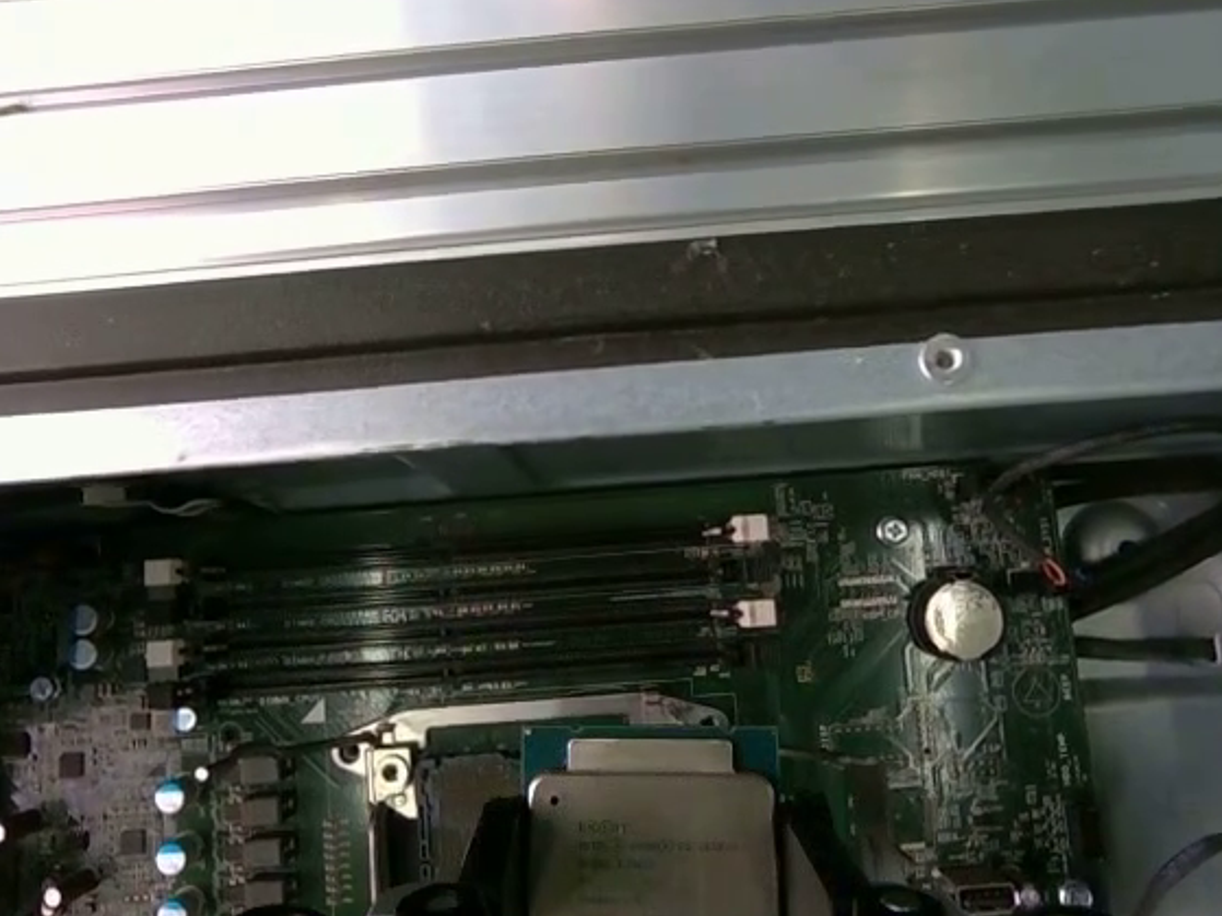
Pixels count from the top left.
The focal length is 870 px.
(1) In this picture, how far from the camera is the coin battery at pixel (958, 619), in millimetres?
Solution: The camera is 220 mm from the coin battery at pixel (958, 619).
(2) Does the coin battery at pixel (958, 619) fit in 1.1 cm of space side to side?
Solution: no
